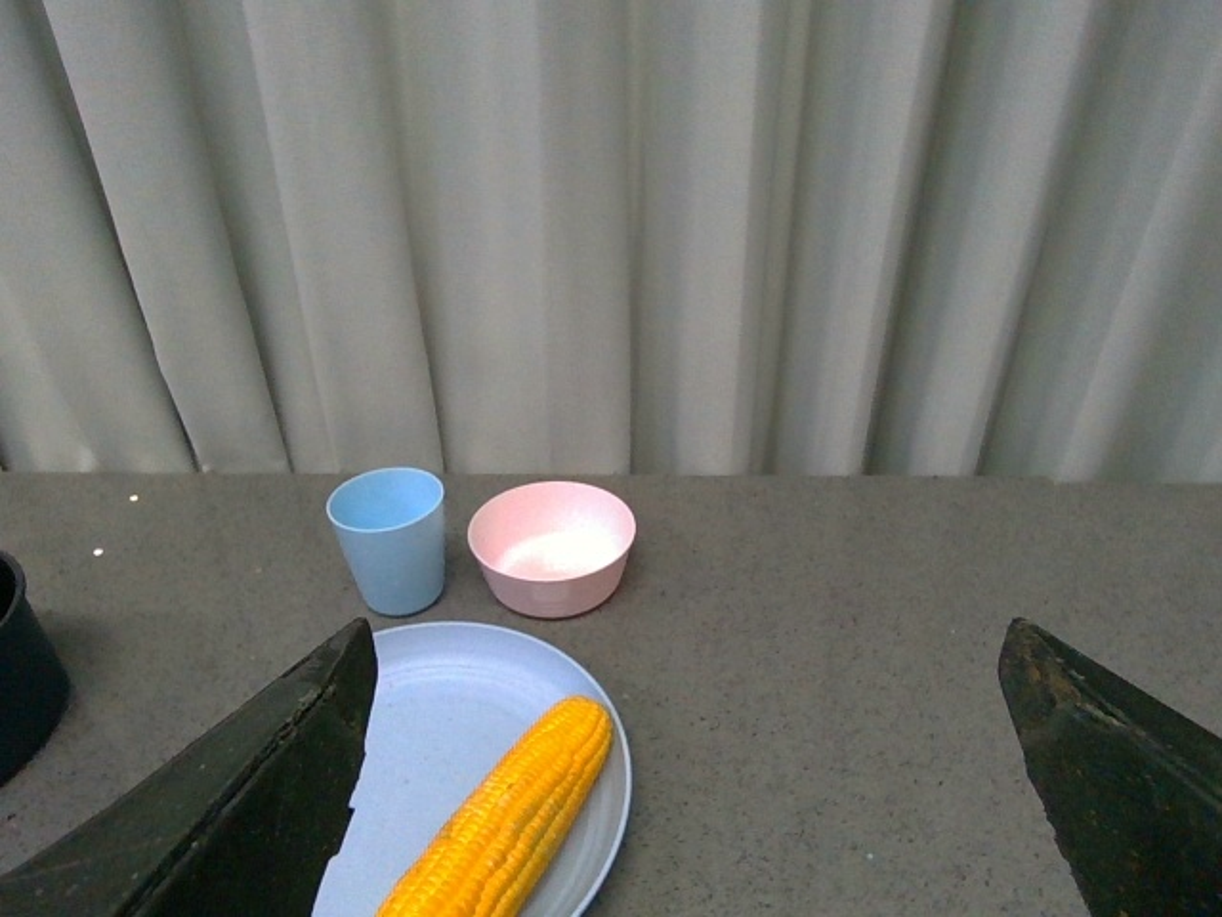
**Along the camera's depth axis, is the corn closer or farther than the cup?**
closer

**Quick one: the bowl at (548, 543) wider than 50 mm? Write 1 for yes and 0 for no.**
1

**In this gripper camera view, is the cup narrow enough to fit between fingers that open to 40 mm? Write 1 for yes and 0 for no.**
0

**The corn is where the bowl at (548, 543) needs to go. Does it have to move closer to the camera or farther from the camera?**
closer

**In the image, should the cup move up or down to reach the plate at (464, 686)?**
down

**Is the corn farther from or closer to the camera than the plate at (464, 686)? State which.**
closer

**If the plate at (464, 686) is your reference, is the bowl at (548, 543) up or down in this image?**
up

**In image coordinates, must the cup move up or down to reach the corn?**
down

